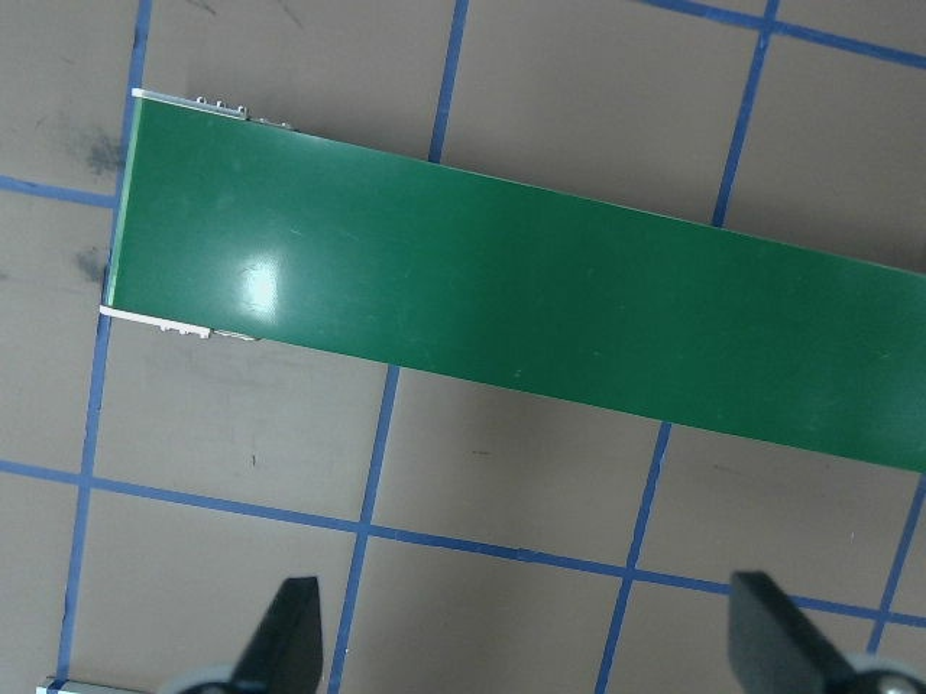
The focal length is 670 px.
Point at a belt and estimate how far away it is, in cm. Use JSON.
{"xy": [507, 289], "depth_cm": 48.9}
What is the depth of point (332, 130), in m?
0.54
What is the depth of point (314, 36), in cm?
52.9
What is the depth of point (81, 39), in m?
0.52
